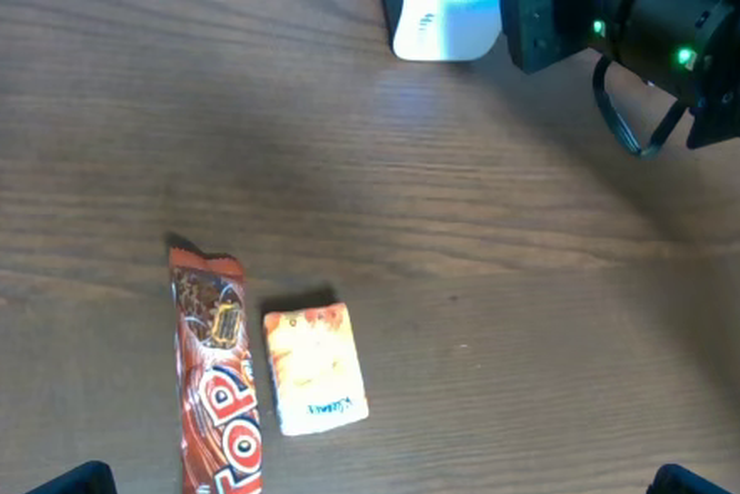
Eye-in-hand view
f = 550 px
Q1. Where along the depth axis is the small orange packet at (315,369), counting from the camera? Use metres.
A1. 0.333 m

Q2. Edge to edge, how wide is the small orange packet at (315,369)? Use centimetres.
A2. 5.2 cm

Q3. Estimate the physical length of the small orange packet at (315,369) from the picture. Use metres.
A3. 0.076 m

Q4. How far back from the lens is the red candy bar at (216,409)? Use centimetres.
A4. 32.1 cm

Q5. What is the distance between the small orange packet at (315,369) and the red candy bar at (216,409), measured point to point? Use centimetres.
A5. 6.3 cm

